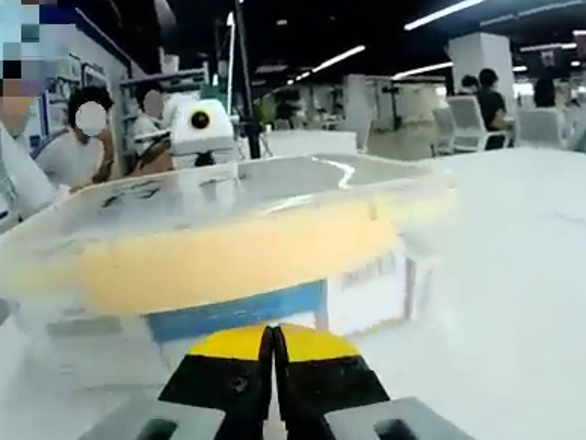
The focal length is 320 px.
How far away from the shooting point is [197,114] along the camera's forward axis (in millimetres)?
350

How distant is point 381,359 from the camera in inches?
6.22

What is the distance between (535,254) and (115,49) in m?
5.128

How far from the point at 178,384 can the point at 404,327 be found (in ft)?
0.476

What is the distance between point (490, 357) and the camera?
0.138 metres

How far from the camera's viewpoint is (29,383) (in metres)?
0.124

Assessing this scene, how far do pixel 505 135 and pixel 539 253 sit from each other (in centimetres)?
274.3

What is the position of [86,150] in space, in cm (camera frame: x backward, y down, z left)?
(-140.3, -34.1, 108.1)

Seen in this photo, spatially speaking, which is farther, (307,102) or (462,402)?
(307,102)

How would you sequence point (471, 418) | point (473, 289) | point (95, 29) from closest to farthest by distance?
point (471, 418) → point (473, 289) → point (95, 29)

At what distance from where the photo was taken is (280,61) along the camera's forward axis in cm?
456.3

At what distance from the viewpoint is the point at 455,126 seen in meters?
2.714

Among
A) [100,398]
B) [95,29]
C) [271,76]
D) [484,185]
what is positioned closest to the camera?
[100,398]

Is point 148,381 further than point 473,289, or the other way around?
point 473,289

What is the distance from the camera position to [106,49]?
132.70 inches

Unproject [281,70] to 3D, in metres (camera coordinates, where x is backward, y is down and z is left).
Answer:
(-4.572, -2.301, 0.151)

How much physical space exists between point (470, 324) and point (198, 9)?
115.3 centimetres

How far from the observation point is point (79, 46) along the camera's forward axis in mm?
2499

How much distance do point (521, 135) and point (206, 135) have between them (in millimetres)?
2831

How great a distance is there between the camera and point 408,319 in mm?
187

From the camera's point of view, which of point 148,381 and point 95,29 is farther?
point 95,29

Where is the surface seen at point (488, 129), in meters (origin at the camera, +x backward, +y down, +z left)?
(-2.394, -0.747, -1.763)

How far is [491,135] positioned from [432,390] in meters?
2.879
